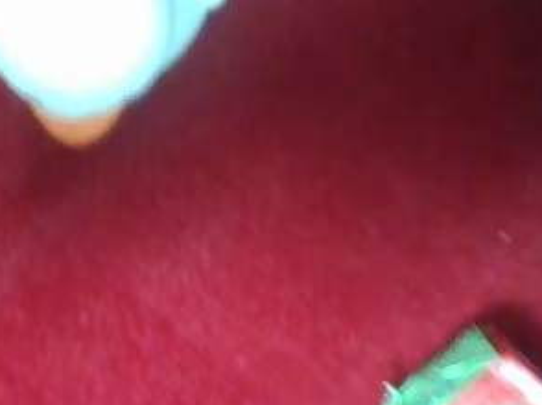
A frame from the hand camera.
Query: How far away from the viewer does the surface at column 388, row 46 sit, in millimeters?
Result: ~195 mm
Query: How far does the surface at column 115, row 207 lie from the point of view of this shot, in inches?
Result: ~7.6 in
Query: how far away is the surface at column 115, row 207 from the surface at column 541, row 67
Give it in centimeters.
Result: ~7.8 cm
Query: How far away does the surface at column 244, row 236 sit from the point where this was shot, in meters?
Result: ~0.201 m
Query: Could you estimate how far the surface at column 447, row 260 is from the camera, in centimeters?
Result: ~20.9 cm
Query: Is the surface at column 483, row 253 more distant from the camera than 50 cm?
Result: no
